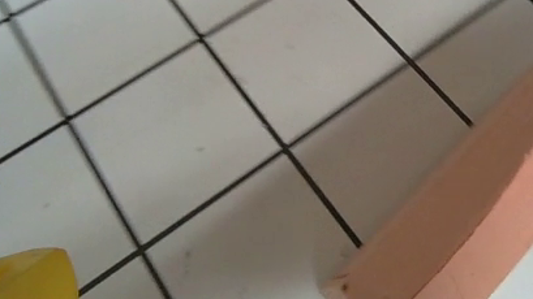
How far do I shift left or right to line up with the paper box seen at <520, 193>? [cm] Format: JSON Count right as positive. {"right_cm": 7.2}
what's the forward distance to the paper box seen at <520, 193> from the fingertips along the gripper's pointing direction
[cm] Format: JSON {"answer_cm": 8.5}
